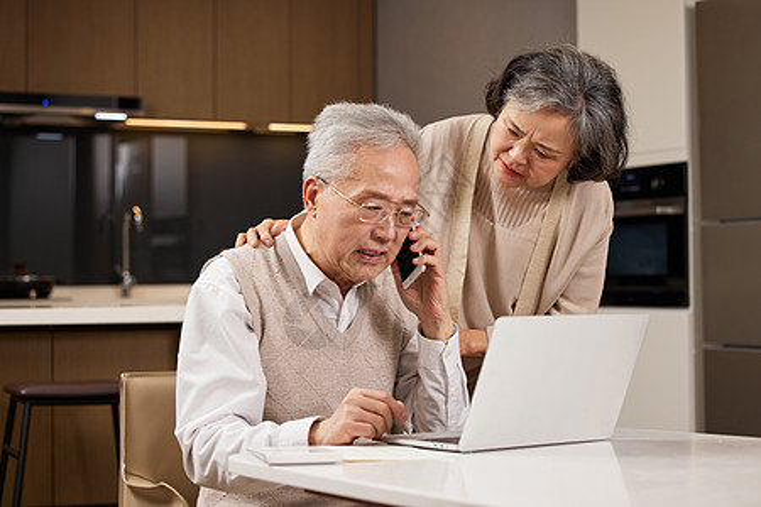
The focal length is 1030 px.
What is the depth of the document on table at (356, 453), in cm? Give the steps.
Opposite edges: (259, 460), (438, 452)
Physical size ≈ 24.1 cm
Apparent size = √((438 − 259)² + (460 − 452)²) = 179 px
Distance = focal length × physical size ÷ apparent size = 1030 × 24.1 ÷ 179 = 138.7 cm
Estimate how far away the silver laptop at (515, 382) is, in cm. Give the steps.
Opposite edges: (386, 437), (617, 424)
Physical size ≈ 34.1 cm
Apparent size = √((617 − 386)² + (437 − 424)²) = 231 px
Distance = focal length × physical size ÷ apparent size = 1030 × 34.1 ÷ 231 = 152.0 cm
